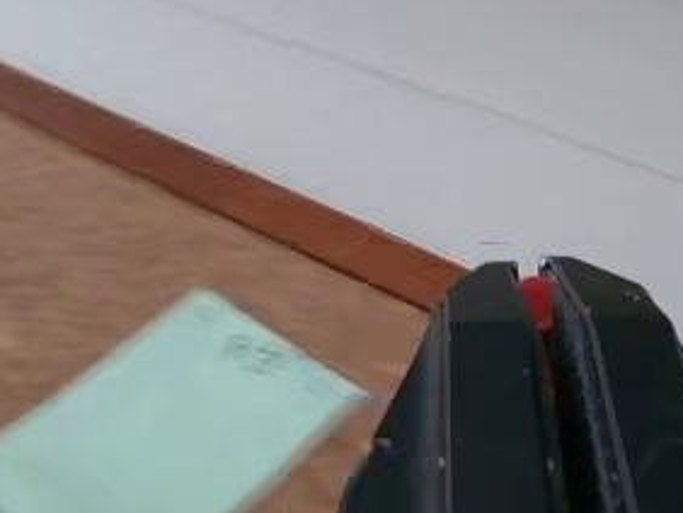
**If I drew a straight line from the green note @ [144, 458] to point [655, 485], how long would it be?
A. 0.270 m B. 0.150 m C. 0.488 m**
B

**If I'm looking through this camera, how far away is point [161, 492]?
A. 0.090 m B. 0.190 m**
B

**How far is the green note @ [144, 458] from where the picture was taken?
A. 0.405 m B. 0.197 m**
B

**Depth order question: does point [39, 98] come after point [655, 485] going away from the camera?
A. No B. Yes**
B

